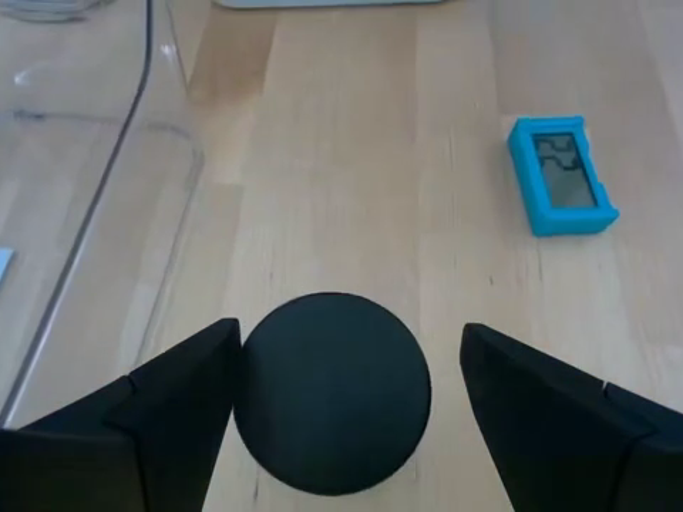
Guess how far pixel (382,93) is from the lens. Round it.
28 cm

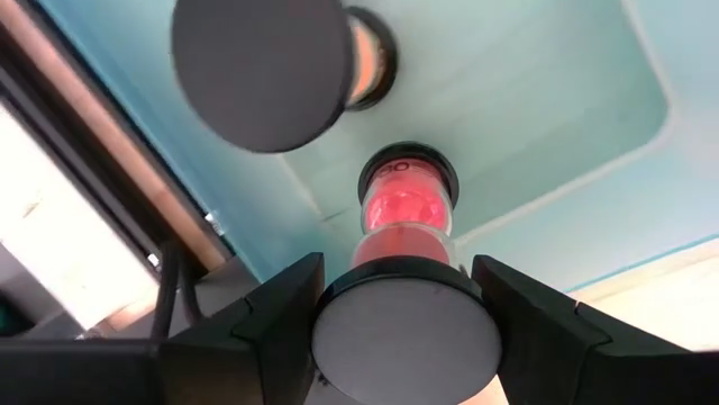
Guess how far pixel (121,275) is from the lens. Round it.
26 cm

